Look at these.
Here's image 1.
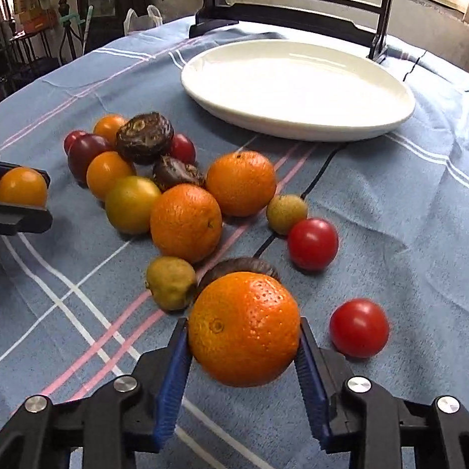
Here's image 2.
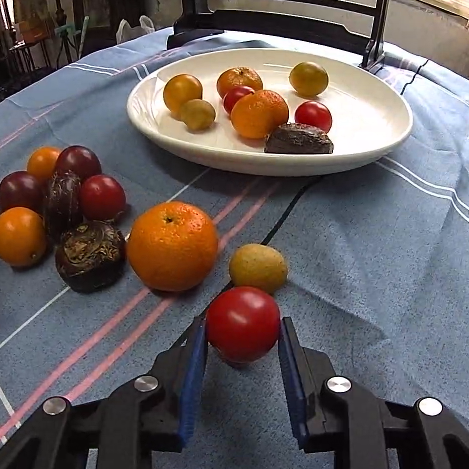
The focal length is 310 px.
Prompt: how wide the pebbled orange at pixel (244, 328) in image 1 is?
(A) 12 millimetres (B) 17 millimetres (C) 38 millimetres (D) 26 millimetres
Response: C

